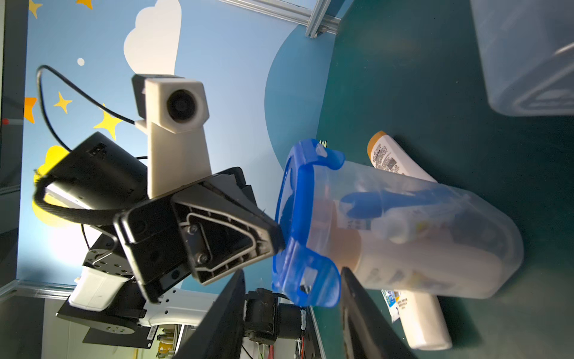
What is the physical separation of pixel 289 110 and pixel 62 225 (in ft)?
2.800

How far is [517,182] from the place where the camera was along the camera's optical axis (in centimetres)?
13.1

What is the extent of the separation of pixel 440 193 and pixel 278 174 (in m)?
0.613

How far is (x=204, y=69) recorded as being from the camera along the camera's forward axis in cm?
65.2

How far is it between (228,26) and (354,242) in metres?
0.737

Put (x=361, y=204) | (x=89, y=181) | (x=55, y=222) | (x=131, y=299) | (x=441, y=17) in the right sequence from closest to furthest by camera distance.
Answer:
(x=361, y=204) → (x=89, y=181) → (x=441, y=17) → (x=131, y=299) → (x=55, y=222)

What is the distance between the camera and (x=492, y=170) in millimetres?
147

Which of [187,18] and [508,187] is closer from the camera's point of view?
[508,187]

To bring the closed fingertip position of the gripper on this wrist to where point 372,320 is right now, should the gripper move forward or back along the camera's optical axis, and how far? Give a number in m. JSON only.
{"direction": "back", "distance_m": 0.030}

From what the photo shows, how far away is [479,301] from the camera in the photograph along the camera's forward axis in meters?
0.142

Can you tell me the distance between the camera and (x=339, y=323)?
1.060 ft

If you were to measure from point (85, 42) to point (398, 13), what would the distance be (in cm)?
84.2

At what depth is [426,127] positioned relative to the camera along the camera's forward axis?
0.698 feet

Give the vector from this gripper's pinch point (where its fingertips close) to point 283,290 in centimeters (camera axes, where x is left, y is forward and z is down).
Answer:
(0.3, 1.1, 1.0)

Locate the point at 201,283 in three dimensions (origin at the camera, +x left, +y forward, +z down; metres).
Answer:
(0.058, 0.136, 0.073)

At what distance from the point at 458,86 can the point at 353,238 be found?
178 mm

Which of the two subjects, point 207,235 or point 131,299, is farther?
point 131,299

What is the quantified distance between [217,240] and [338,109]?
44.1 cm

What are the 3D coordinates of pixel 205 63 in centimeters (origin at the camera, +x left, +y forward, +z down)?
(26.6, 65.0, -31.5)

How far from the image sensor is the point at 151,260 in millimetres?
128

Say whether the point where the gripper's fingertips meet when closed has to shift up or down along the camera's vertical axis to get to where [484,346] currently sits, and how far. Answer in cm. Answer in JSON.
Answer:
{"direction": "down", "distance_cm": 6.1}

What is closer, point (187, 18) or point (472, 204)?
point (472, 204)

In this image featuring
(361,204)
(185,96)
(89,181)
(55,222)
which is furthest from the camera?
(55,222)

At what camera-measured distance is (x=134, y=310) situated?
0.385 metres

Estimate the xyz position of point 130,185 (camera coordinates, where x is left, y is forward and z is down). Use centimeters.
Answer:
(14.3, 18.3, 1.5)

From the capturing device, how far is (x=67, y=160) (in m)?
0.161

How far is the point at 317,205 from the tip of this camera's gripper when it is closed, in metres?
0.037
